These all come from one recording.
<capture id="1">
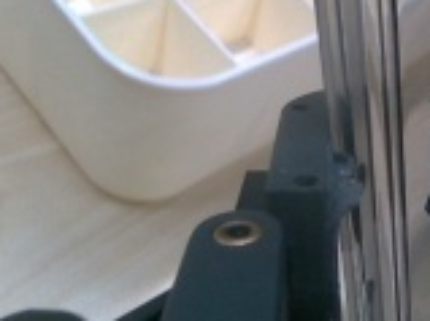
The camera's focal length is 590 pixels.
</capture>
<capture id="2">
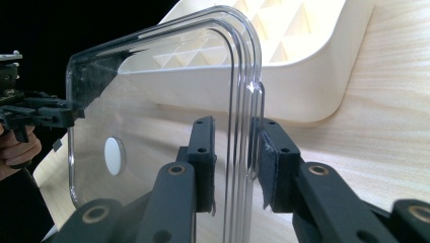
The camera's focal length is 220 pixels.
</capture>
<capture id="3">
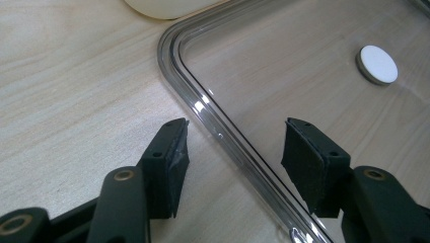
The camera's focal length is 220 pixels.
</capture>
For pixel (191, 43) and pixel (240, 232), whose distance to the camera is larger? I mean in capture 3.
Pixel (191, 43)

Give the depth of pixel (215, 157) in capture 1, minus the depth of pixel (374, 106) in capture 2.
0.062 meters

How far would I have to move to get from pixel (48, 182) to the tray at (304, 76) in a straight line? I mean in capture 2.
About 0.479 meters

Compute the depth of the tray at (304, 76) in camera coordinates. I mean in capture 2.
About 0.148 meters

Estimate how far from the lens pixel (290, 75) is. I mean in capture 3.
About 0.153 meters

